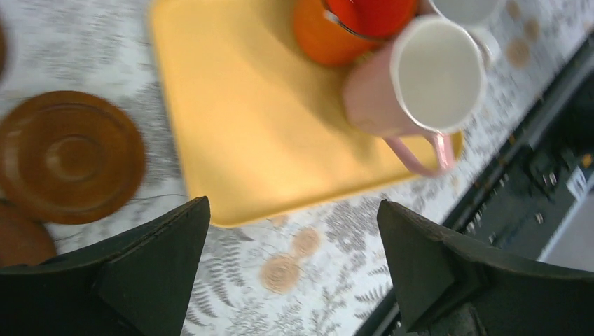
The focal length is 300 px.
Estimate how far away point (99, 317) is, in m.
0.068
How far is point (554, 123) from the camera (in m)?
0.403
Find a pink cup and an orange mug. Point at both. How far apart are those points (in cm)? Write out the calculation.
Pink cup: pixel (413, 94), depth ≈ 23.3 cm
Orange mug: pixel (341, 27), depth ≈ 22.5 cm
Offset across the image ≈ 7.5 cm
Depth offset = 23.3 - 22.5 = 0.8 cm
Total distance = √(offset across the image² + depth offset²) = √(7.5² + 0.8²) = 7.5 cm
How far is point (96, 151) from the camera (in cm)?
25.1
